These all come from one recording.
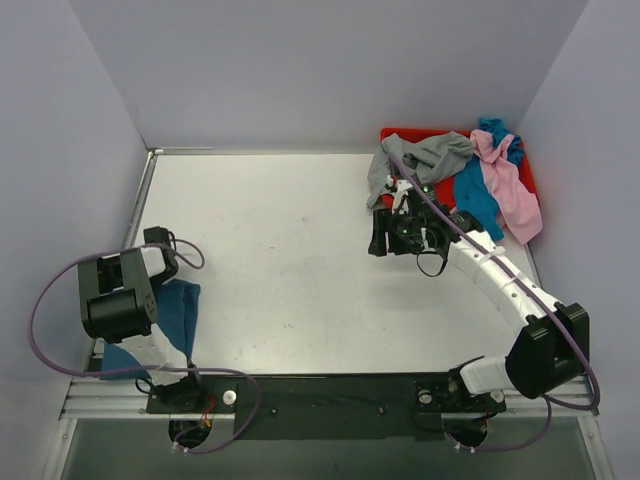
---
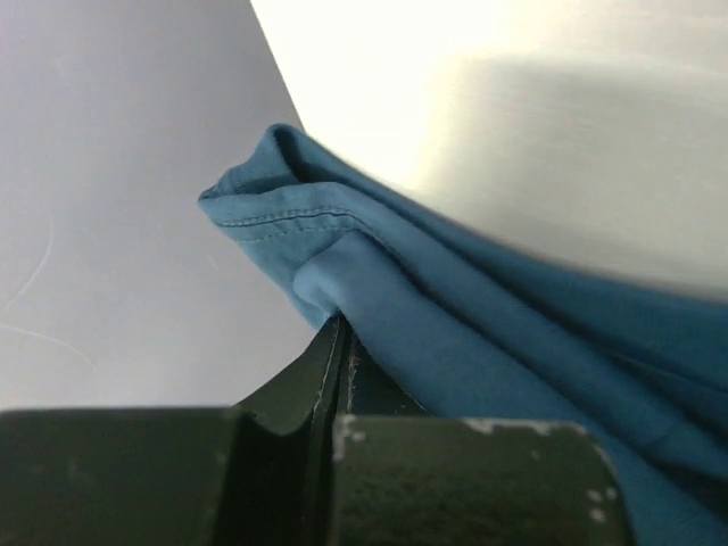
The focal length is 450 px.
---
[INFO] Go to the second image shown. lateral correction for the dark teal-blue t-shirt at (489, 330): right: 35 millimeters
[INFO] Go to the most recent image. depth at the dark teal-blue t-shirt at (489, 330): 106 millimeters
